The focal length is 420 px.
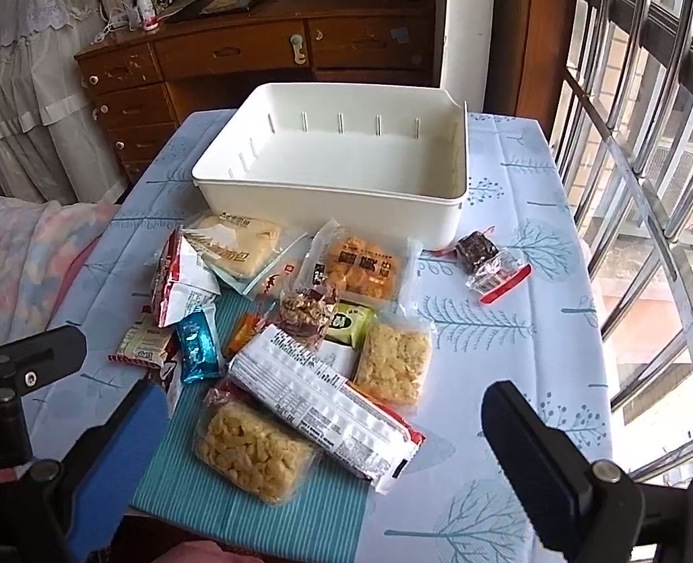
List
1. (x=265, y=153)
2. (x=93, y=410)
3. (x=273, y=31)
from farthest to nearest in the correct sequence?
(x=273, y=31)
(x=265, y=153)
(x=93, y=410)

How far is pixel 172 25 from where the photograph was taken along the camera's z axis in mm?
1004

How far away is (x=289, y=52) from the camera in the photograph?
3.308ft

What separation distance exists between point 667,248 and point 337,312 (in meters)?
0.371

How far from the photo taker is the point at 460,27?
26.85 inches

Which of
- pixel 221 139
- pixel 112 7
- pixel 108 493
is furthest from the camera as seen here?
pixel 112 7

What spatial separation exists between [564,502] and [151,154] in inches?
63.31

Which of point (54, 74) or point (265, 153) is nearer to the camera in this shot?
point (265, 153)

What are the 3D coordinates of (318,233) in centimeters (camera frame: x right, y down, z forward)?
(-3.1, -5.2, 44.6)

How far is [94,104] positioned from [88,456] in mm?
1580

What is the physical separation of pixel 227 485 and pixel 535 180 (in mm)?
535

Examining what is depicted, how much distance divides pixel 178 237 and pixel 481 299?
309 mm

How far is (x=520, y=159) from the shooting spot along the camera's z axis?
1.838 ft

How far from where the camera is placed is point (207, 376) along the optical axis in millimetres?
370

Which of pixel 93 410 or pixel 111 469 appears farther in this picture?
pixel 93 410

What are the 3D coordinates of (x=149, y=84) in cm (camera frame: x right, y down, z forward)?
(-64.1, -64.4, 112.6)

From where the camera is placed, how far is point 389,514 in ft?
0.982

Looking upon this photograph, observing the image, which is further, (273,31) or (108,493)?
(273,31)

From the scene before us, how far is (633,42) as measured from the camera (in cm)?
38.6

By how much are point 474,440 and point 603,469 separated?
0.947 ft

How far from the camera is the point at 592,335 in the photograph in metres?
0.381

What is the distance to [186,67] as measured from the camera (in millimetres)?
1069

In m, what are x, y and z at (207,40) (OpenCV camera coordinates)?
(-0.395, -0.696, 0.991)
